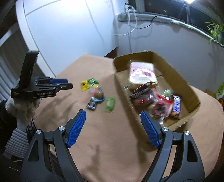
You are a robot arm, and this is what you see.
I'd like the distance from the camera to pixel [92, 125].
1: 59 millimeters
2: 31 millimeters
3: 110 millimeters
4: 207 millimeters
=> 4
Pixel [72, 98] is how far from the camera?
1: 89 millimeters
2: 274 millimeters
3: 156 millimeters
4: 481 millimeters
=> 2
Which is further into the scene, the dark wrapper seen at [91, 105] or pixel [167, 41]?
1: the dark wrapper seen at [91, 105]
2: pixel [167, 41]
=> 2
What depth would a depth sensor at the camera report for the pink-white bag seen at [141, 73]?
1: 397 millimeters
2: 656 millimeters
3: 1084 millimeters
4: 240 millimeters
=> 4
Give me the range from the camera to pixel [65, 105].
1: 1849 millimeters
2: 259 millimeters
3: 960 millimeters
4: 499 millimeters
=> 2
